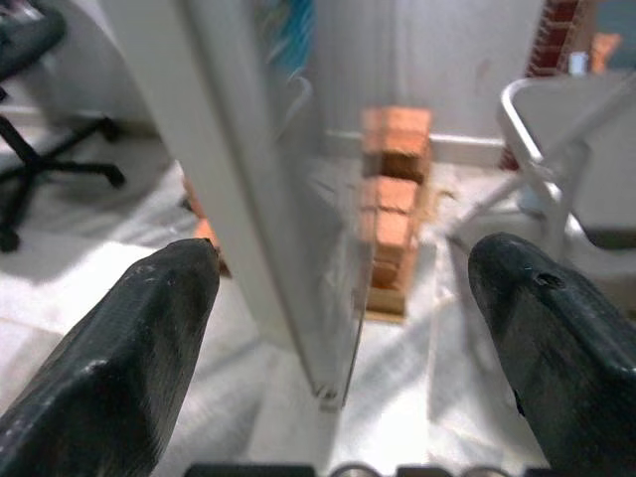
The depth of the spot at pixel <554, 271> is 0.075 m.
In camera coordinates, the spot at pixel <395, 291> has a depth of 0.849 m.
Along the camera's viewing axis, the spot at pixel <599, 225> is 0.473 m out.
